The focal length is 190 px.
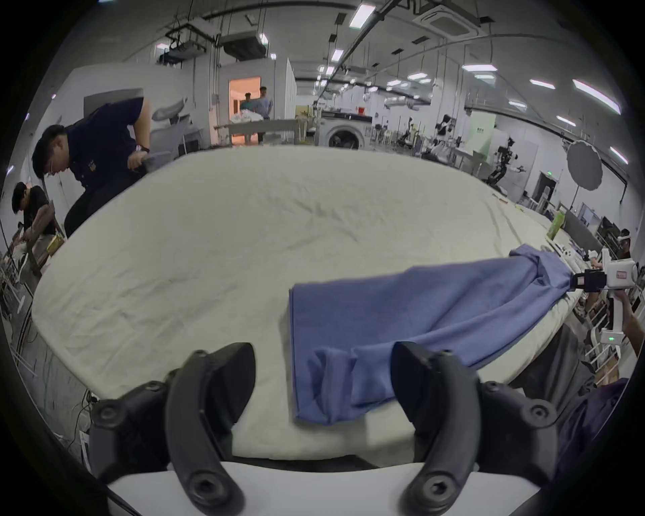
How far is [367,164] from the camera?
67.1 cm

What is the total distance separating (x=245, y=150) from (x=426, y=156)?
4.933 m

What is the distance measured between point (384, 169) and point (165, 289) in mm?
717

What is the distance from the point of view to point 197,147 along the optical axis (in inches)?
166.40

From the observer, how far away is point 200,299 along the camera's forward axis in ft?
0.560

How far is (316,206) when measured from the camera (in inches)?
13.43

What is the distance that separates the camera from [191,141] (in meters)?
3.997

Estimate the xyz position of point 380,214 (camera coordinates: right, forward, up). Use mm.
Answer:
(108, 341, 82)

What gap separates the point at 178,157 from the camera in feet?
12.921

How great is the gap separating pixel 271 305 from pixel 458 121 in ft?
27.183

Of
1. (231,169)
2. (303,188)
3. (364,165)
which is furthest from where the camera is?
(364,165)

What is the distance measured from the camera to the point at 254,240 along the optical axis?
25.2 centimetres

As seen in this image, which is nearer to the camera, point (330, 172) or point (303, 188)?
point (303, 188)

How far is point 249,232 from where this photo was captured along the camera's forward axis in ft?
0.867

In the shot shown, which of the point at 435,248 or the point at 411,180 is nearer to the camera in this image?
the point at 435,248

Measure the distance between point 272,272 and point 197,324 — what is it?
0.326ft

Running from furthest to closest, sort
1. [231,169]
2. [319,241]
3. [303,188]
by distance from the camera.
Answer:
[231,169] > [303,188] > [319,241]

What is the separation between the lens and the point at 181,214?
0.297 meters

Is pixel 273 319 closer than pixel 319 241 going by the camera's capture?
Yes

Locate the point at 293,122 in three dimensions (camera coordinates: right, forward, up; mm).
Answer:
(-310, 1651, 1429)

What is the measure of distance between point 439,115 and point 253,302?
795.2 cm

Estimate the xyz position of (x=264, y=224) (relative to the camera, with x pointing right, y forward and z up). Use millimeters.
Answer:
(-90, 283, 52)

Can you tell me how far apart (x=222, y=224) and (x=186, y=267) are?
0.099 m
